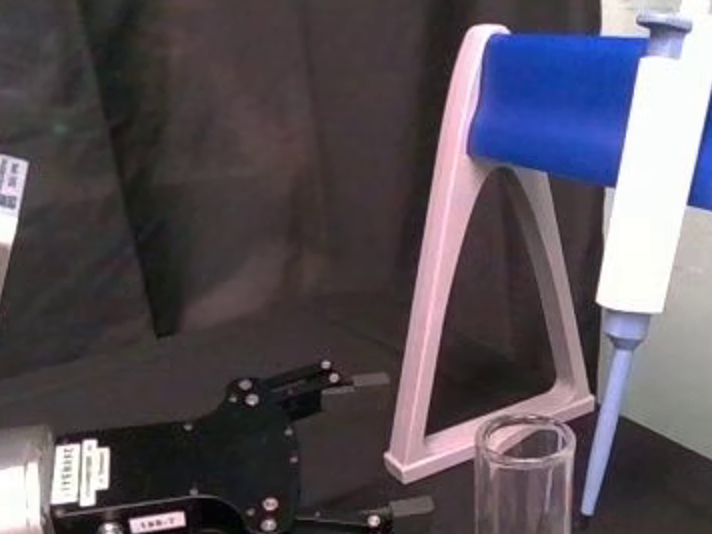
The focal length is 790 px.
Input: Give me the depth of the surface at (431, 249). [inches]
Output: Its depth is about 19 in.
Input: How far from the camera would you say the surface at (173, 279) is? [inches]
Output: Estimated at 31 in.
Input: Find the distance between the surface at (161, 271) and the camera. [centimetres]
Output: The depth is 78 cm.
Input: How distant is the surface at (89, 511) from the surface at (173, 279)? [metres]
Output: I'd say 0.48 m.
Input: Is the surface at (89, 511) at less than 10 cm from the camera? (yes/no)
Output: No
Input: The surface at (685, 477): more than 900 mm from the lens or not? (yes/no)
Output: No
